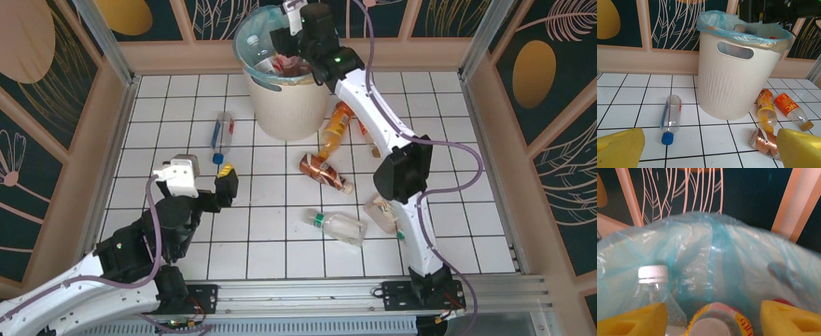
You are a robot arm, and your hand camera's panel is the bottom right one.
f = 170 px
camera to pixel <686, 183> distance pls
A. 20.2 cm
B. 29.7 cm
B.

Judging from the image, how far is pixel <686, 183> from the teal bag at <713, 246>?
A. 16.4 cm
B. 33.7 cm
A.

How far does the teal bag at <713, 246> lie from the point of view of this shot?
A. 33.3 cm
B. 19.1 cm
B.

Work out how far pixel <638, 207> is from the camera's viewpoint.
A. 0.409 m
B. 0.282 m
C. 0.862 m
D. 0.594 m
A.

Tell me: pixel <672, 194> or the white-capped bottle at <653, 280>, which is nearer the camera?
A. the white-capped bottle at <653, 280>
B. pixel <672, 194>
A.

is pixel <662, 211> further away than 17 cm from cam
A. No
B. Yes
B.

